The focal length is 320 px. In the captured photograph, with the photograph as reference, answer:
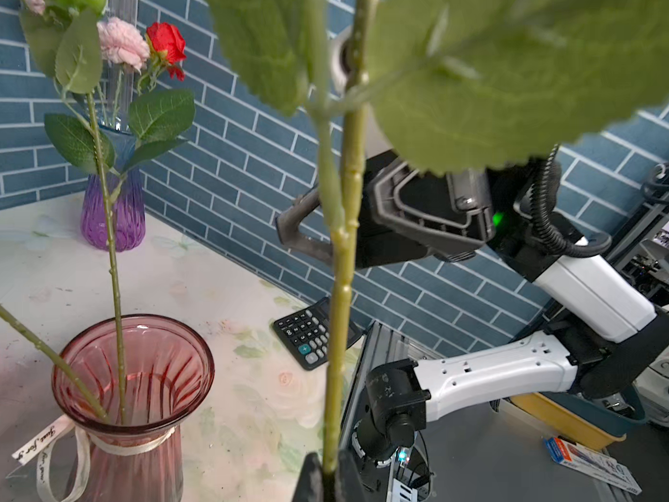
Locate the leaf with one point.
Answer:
[527,63]

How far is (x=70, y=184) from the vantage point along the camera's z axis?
2.404 ft

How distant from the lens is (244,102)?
0.70 meters

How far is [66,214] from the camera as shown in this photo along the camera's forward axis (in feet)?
2.15

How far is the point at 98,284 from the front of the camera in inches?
21.30

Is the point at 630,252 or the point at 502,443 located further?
the point at 502,443

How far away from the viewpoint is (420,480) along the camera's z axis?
1.543 feet

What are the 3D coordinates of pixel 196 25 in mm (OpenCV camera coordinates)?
(-275, -415, 672)

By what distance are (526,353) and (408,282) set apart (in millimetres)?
346

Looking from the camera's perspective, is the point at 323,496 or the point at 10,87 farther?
the point at 10,87

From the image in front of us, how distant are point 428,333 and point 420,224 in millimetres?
646

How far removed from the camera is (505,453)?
1.965 feet

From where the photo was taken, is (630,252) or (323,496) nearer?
(323,496)

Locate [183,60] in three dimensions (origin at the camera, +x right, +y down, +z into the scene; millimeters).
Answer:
(-318, -369, 703)

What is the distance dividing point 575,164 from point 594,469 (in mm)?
576

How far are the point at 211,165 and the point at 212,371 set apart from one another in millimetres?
620

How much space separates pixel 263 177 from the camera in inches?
29.24

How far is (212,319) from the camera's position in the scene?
0.58 meters
